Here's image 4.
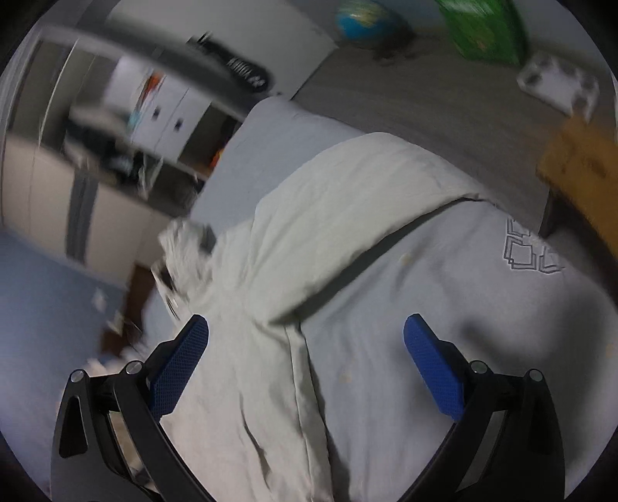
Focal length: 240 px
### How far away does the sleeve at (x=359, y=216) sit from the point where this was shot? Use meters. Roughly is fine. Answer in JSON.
{"result_m": 0.23}

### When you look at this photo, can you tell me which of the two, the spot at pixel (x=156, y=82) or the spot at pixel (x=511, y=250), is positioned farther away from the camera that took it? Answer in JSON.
{"result": "spot at pixel (x=156, y=82)"}

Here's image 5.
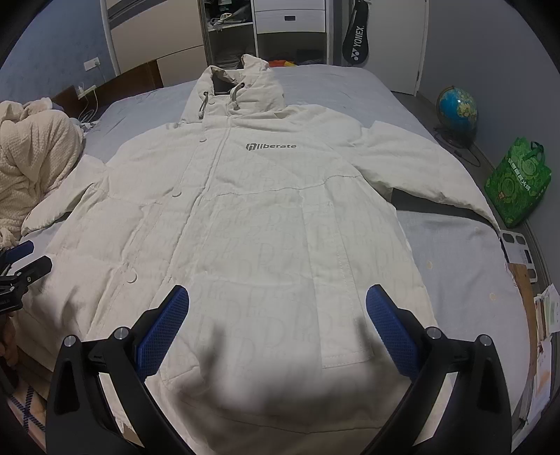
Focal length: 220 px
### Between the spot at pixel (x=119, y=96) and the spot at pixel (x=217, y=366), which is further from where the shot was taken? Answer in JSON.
{"result": "spot at pixel (x=119, y=96)"}

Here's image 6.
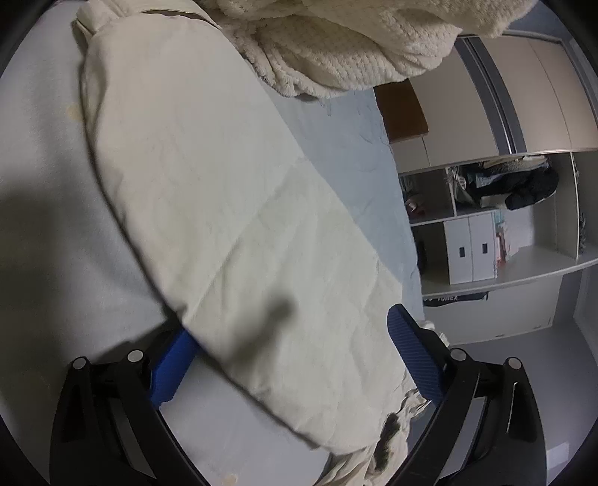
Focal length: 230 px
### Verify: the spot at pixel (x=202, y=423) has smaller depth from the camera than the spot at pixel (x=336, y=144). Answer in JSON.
{"result": true}

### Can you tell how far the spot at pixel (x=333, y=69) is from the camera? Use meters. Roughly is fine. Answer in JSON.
{"result_m": 0.24}

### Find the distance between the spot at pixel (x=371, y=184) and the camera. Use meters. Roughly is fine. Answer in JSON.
{"result_m": 0.50}

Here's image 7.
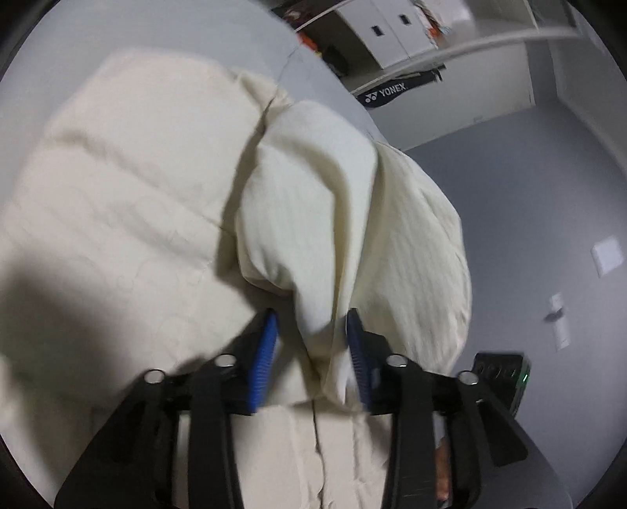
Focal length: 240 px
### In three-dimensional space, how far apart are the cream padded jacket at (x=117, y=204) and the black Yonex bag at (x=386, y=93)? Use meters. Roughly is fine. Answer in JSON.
{"result_m": 2.02}

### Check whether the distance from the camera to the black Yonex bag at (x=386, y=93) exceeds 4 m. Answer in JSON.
{"result": false}

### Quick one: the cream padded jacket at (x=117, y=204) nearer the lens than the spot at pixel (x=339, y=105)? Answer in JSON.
{"result": true}

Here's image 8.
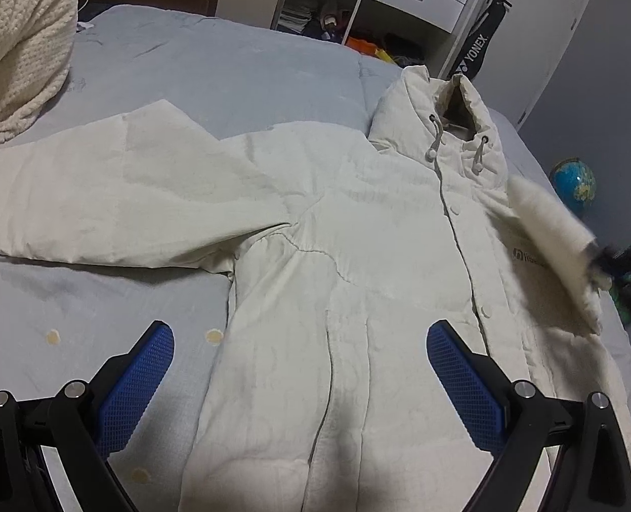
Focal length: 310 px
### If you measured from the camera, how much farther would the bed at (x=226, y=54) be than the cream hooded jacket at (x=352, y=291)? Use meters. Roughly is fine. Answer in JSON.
{"result_m": 0.32}

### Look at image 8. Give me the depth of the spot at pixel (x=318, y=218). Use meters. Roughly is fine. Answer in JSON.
{"result_m": 0.26}

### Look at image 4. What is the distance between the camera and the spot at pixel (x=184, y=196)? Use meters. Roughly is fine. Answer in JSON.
{"result_m": 1.76}

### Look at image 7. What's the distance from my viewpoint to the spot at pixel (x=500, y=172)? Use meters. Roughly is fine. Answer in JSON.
{"result_m": 1.40}

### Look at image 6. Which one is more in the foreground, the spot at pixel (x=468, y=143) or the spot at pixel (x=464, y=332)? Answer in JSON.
{"result": "spot at pixel (x=468, y=143)"}

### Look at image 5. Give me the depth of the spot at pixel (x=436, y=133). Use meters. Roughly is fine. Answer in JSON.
{"result_m": 1.11}

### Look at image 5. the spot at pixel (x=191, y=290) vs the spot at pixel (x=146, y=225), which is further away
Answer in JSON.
{"result": "spot at pixel (x=146, y=225)"}

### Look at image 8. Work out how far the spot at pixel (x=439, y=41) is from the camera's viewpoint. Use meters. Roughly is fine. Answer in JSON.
{"result_m": 1.31}

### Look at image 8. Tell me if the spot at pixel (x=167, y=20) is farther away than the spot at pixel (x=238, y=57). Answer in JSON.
{"result": true}

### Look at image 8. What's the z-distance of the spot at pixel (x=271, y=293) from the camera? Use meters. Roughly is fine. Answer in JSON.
{"result_m": 0.20}

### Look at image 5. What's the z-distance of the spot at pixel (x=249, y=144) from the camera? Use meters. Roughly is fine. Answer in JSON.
{"result_m": 0.33}

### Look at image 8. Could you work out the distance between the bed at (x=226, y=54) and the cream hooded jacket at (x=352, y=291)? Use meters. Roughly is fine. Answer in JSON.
{"result_m": 0.61}

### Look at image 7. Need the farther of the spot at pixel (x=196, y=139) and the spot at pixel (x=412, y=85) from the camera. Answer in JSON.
{"result": "spot at pixel (x=412, y=85)"}

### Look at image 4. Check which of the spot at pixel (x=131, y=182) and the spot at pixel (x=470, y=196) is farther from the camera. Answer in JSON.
{"result": "spot at pixel (x=131, y=182)"}

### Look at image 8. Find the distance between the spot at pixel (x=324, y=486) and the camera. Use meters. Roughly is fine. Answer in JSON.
{"result_m": 0.13}

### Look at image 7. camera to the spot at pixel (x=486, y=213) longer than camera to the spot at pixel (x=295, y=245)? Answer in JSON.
{"result": true}

